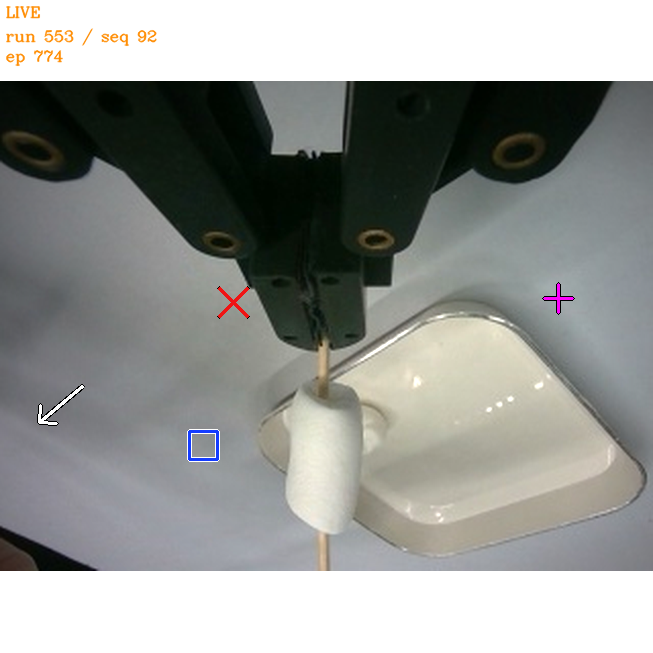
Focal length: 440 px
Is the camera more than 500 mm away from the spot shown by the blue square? no
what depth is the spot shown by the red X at 203 mm
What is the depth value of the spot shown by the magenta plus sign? 166 mm
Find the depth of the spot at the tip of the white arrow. 300 mm
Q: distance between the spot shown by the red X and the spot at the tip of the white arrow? 186 mm
